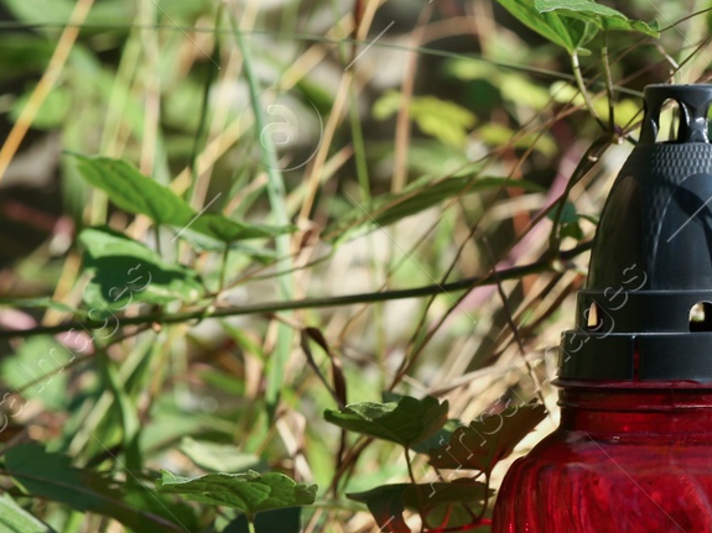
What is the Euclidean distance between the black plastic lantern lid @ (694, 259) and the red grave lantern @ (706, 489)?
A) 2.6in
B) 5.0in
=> A)
